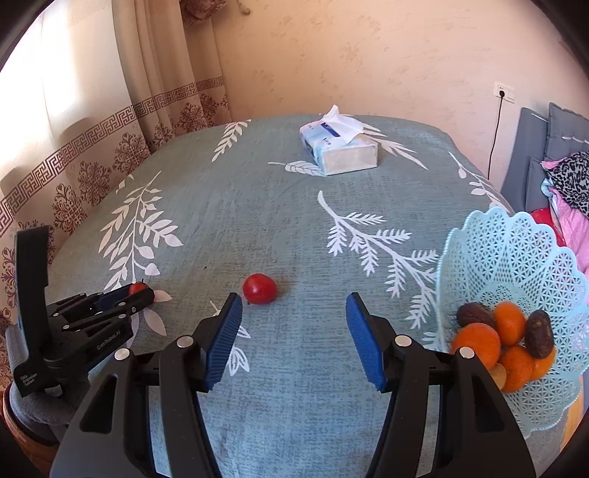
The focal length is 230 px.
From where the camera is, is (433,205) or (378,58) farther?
(378,58)

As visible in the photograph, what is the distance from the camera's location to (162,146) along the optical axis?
1.739 feet

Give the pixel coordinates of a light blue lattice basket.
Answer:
(515, 250)

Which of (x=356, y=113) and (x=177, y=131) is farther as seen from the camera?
(x=356, y=113)

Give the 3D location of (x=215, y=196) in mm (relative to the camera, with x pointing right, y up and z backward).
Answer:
(-114, 68, -324)

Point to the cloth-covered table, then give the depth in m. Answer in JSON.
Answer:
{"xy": [258, 221], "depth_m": 0.276}

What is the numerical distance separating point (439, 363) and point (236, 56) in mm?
1235

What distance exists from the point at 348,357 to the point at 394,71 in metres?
1.151

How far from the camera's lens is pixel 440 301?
4.98 inches

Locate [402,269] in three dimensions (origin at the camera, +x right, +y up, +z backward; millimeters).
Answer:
(108, -27, -202)

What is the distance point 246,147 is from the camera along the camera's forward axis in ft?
1.412

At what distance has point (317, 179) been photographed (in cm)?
31.9

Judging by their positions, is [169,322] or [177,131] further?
[177,131]

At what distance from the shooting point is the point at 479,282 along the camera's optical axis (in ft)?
0.542

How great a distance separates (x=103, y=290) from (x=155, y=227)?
12.4 cm

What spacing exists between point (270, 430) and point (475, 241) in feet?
0.784

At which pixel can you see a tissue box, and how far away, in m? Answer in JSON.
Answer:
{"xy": [339, 149], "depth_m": 0.299}

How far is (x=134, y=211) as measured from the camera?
33.3cm

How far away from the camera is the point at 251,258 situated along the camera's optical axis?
0.236m

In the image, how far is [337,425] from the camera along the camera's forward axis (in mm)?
117
